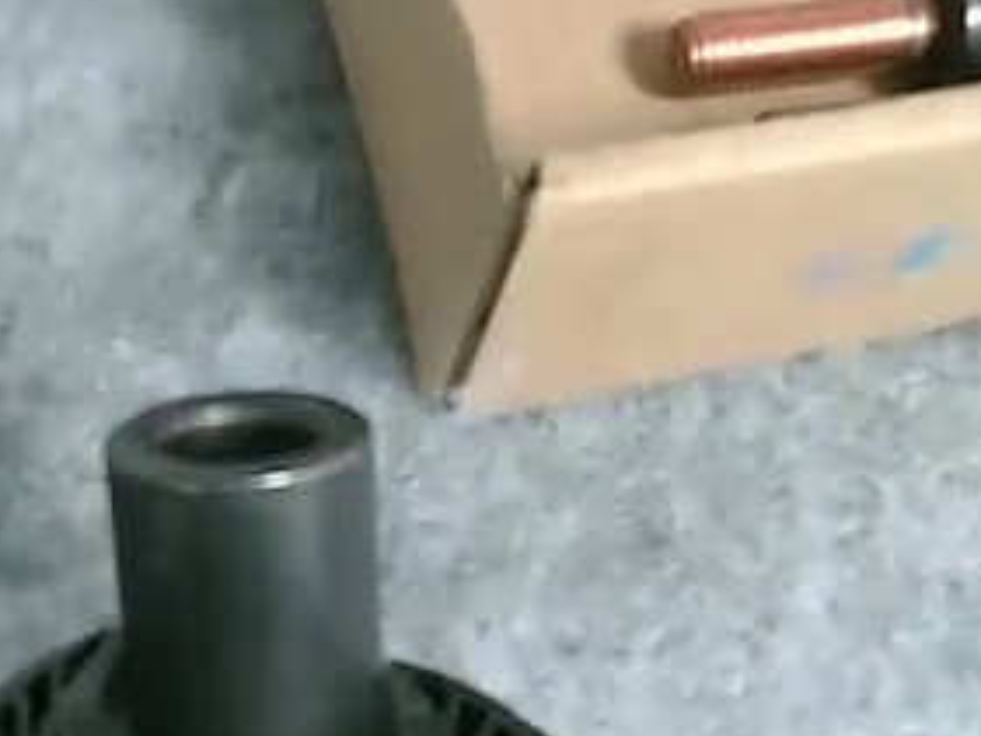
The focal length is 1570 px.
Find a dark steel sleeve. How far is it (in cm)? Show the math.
Location: (249, 671)
Edges: (116, 675), (380, 654)
Apparent size = sqrt((380 - 116)**2 + (675 - 654)**2) = 265 px
Actual size ~ 1.9 cm
Distance from the camera = focal length * actual size / apparent size = 1570 * 1.9 / 265 = 11.3 cm
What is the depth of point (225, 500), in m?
0.103
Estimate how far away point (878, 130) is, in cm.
13.3
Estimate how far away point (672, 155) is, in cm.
13.0
